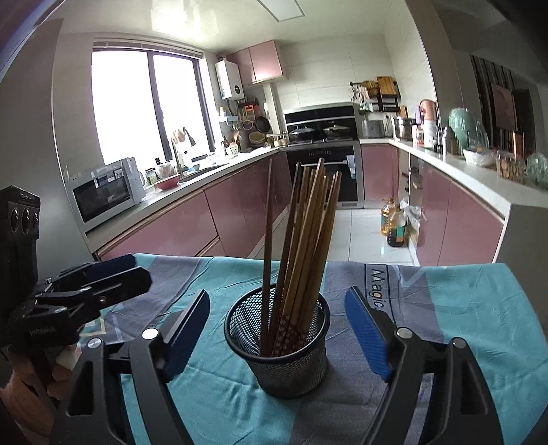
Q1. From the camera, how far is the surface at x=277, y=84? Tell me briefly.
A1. Close to 2.45 meters.

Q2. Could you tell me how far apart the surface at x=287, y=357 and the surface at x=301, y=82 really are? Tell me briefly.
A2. Around 2.98 meters.

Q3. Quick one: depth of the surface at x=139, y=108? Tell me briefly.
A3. About 1.32 meters from the camera.

